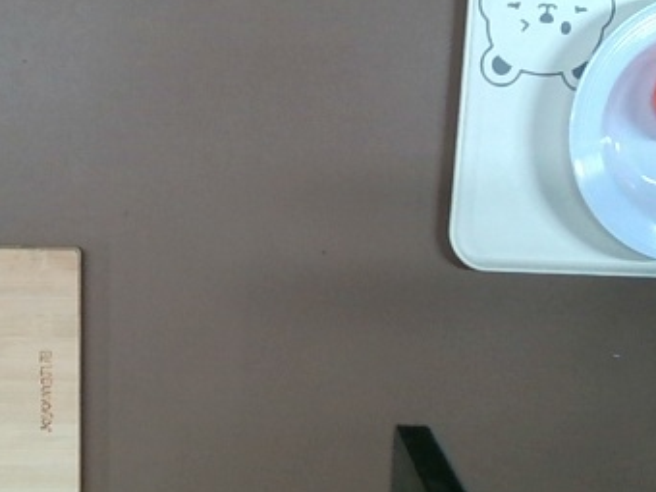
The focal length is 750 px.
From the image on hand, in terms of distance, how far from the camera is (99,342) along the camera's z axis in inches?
24.10

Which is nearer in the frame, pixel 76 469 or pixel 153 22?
pixel 153 22

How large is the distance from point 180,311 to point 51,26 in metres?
0.256

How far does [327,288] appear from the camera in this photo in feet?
2.105

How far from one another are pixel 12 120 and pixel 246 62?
0.195 metres

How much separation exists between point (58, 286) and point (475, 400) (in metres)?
0.369

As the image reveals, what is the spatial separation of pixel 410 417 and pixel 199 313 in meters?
0.204

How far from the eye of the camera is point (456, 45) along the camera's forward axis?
0.626 m

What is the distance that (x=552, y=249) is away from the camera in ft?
2.190

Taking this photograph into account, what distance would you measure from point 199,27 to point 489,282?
12.78 inches

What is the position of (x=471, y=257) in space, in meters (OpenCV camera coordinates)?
(0.118, 0.008, 0.654)

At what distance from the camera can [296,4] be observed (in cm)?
59.5

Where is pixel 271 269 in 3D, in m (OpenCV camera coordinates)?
(-0.049, 0.019, 0.630)

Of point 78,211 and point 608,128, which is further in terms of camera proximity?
point 608,128

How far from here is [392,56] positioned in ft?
2.027

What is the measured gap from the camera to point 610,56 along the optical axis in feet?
2.125

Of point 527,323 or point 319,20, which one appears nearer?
point 319,20

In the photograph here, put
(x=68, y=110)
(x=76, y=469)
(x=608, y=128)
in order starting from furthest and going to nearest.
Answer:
(x=608, y=128) > (x=76, y=469) > (x=68, y=110)

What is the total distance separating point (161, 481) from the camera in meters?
0.643

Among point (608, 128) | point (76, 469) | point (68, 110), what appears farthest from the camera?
point (608, 128)

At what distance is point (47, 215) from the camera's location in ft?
1.922

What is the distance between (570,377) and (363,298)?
0.646 feet

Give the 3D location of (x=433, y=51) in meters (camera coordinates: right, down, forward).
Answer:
(0.085, -0.161, 0.623)
